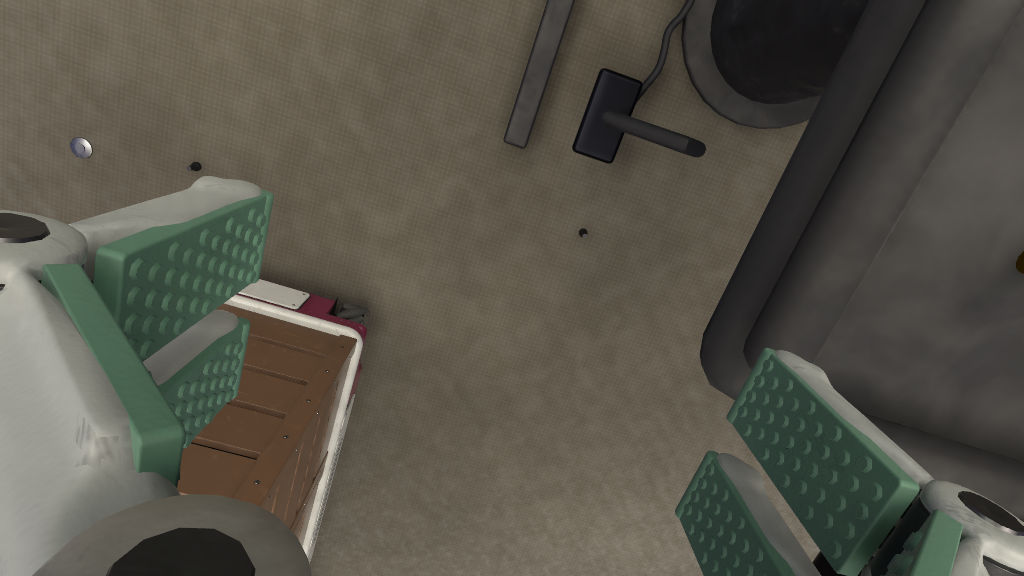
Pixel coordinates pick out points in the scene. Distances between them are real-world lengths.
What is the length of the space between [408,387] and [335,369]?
328mm

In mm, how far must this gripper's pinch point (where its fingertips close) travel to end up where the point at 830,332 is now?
159

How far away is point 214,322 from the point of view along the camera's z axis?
0.374ft

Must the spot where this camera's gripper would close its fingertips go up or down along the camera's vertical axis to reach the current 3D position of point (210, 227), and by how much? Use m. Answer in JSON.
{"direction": "up", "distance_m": 0.029}

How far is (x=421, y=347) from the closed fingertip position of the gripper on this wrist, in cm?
96.7

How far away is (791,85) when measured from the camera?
29.97 inches

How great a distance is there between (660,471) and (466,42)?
937 millimetres

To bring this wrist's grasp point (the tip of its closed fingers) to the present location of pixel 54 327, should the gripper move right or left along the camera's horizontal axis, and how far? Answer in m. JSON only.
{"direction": "left", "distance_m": 0.041}

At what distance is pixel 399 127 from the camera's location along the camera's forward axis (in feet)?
3.046

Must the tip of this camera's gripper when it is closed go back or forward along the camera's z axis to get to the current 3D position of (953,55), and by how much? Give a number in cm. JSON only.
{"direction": "forward", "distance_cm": 5.3}

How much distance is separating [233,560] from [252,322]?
0.888 meters

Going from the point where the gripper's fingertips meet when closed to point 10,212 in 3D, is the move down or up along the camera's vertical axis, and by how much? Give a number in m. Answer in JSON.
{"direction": "up", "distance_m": 0.029}

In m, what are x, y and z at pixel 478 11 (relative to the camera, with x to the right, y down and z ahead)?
(-0.053, -0.440, 0.868)

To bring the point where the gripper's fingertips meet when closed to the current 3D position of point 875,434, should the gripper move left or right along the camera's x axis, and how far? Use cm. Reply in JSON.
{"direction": "right", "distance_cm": 6.7}

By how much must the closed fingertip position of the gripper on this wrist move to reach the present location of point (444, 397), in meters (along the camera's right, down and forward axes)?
(-0.135, 0.204, 0.986)

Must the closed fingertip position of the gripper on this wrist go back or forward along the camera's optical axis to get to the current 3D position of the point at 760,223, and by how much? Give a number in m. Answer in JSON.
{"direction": "forward", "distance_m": 0.129}

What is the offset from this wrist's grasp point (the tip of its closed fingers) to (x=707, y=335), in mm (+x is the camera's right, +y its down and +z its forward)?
(100, 4, 143)

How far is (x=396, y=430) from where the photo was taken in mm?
1141

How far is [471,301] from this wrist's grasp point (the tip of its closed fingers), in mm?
916

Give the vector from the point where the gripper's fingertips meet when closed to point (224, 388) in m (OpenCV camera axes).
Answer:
(-0.060, 0.003, -0.008)
